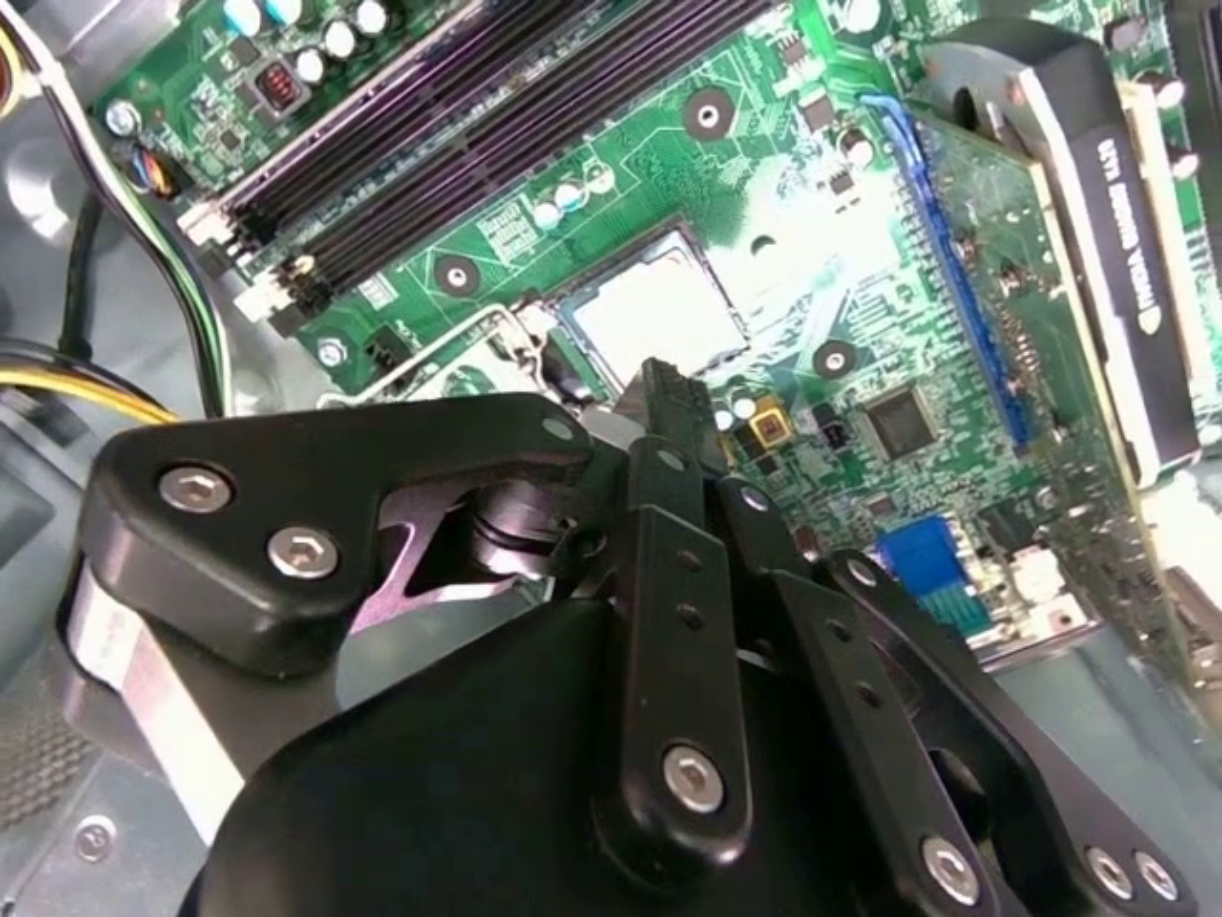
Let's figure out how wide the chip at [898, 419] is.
0.6 inches
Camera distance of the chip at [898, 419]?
8.6 inches
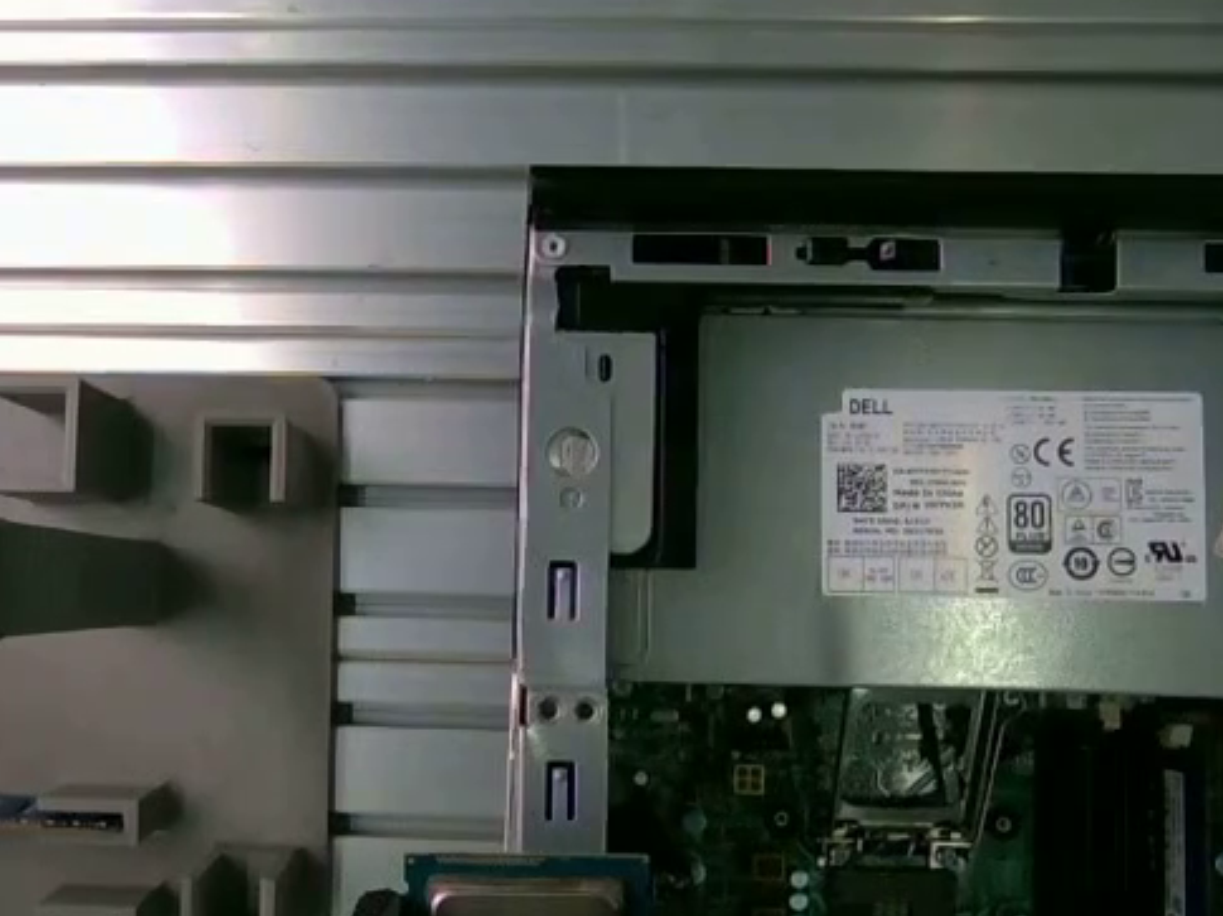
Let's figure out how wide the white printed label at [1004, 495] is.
1.6 inches
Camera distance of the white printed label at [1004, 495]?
8.0 inches
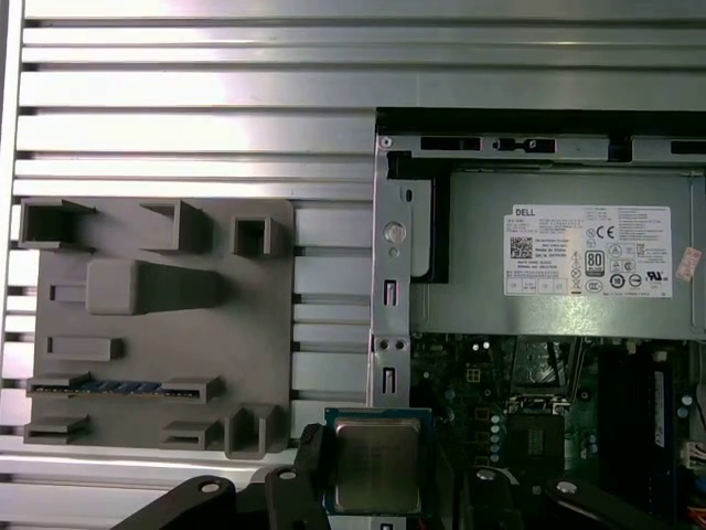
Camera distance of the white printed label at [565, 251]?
8.0 inches
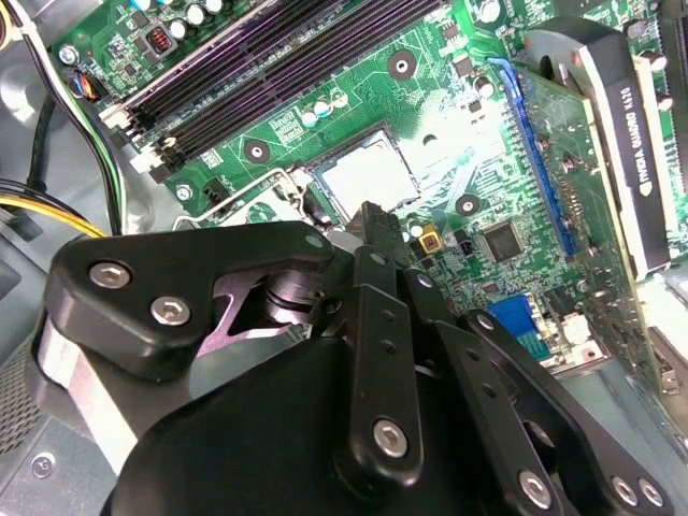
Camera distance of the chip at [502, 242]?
8.7 inches
